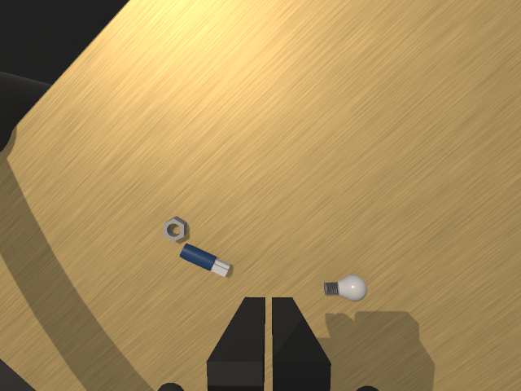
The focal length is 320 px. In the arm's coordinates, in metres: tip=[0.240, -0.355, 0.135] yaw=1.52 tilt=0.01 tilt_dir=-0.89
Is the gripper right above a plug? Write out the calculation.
Plug: pixel (204, 260)
Spot straight below the gripper: (270, 202)
Offset right in the image: about -0.061 m
Offset up in the image: about -0.051 m
Image right, in the arm's axes = (cos(yaw), sin(yaw)) = (cos(1.52), sin(1.52)) = (0.051, 0.999)
Image up, in the arm's axes = (-sin(yaw), cos(yaw)) = (-0.999, 0.051)
Move = offset right * image right + offset up * image up = -0.061 * (0.051, 0.999) + (-0.051) * (-0.999, 0.051) = (0.048, -0.064) m
Target = tip + move = (0.240, -0.355) + (0.048, -0.064) = (0.288, -0.419) m
Length of the move = sqrt(0.048^2 + (-0.064)^2) = 0.080 m
Lined up (within 0.02 m)? 0.080 >= 0.02, so no
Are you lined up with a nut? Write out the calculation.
Nut: pixel (170, 233)
Spot straight below the gripper: (270, 202)
Offset right in the image: about -0.094 m
Offset up in the image: about -0.029 m
Image right, in the arm's axes = (cos(yaw), sin(yaw)) = (cos(1.52), sin(1.52)) = (0.051, 0.999)
Image up, in the arm's axes = (-sin(yaw), cos(yaw)) = (-0.999, 0.051)
Move = offset right * image right + offset up * image up = -0.094 * (0.051, 0.999) + (-0.029) * (-0.999, 0.051) = (0.024, -0.095) m
Target = tip + move = (0.240, -0.355) + (0.024, -0.095) = (0.264, -0.450) m
Length of the move = sqrt(0.024^2 + (-0.095)^2) = 0.098 m
Lined up (within 0.02 m)? 0.098 >= 0.02, so no
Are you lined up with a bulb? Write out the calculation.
Bulb: pixel (347, 287)
Spot straight below the gripper: (270, 202)
Offset right in the image: about 0.069 m
Offset up in the image: about -0.074 m
Image right, in the arm's axes = (cos(yaw), sin(yaw)) = (cos(1.52), sin(1.52)) = (0.051, 0.999)
Image up, in the arm's axes = (-sin(yaw), cos(yaw)) = (-0.999, 0.051)
Move = offset right * image right + offset up * image up = 0.069 * (0.051, 0.999) + (-0.074) * (-0.999, 0.051) = (0.077, 0.065) m
Target = tip + move = (0.240, -0.355) + (0.077, 0.065) = (0.317, -0.290) m
Length of the move = sqrt(0.077^2 + 0.065^2) = 0.101 m
Lined up (within 0.02 m)? 0.101 >= 0.02, so no
